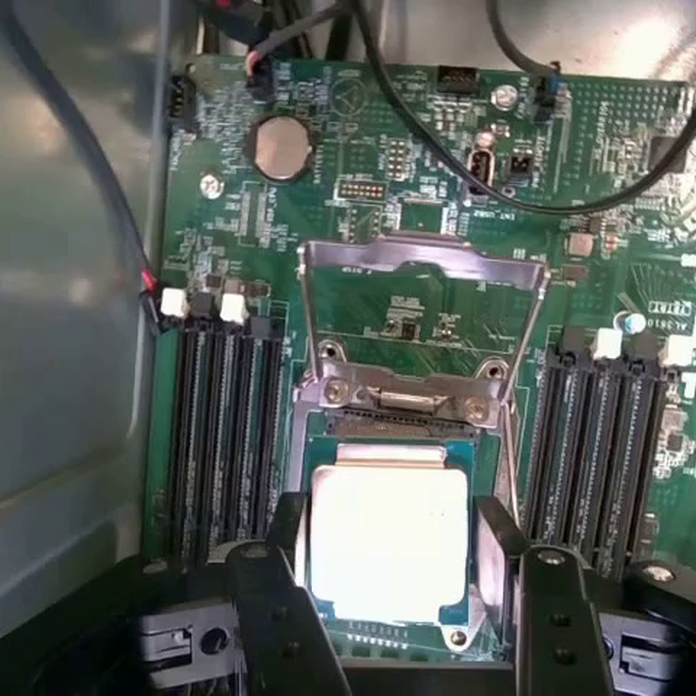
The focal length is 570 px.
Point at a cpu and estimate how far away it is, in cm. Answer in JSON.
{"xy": [386, 538], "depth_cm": 14.1}
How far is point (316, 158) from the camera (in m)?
0.193
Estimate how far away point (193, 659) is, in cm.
9.7
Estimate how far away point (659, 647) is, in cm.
9.3
